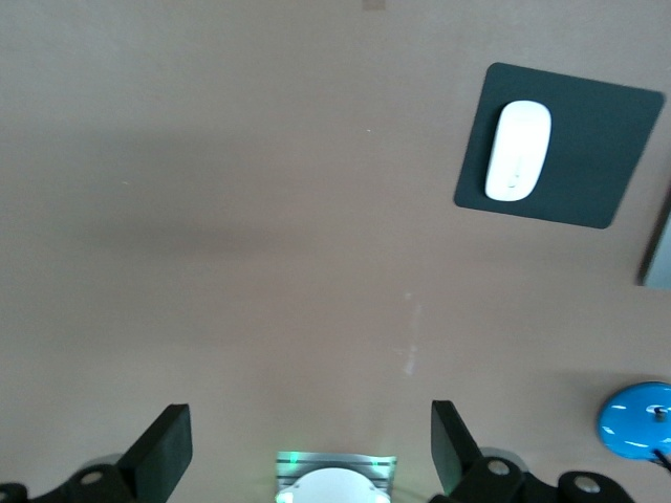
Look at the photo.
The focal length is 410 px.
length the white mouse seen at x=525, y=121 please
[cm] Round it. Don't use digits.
eleven centimetres

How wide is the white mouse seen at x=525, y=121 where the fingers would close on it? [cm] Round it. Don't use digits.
six centimetres

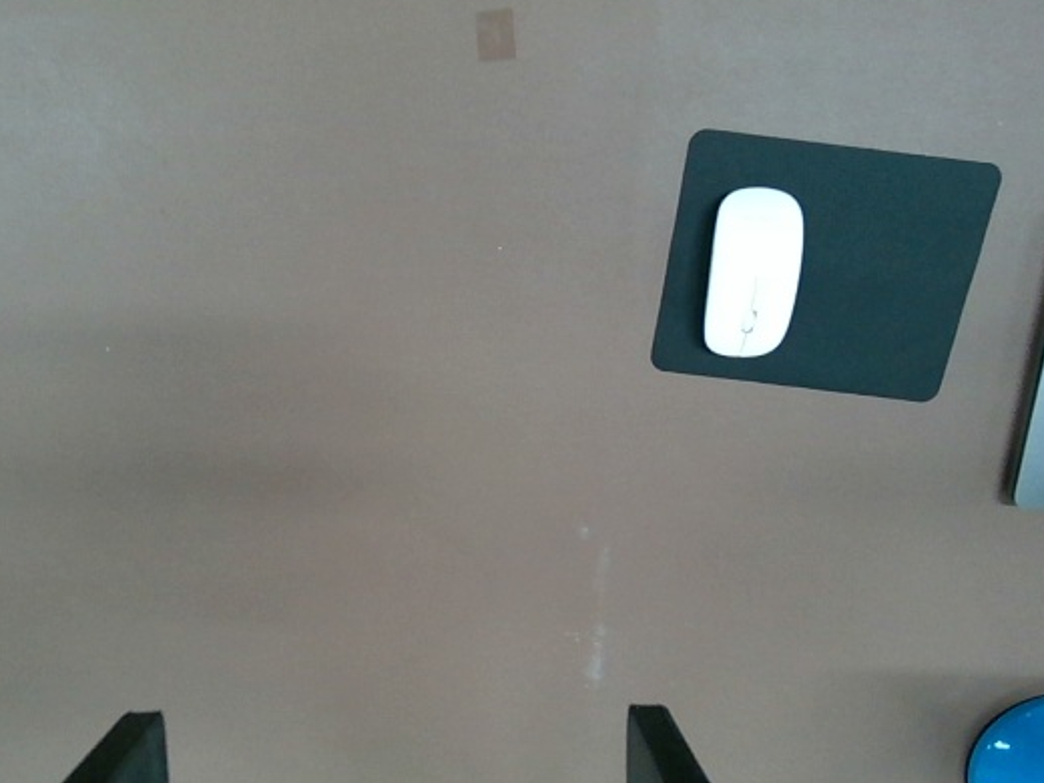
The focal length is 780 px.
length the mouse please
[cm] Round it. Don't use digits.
eleven centimetres

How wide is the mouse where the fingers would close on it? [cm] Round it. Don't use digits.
six centimetres

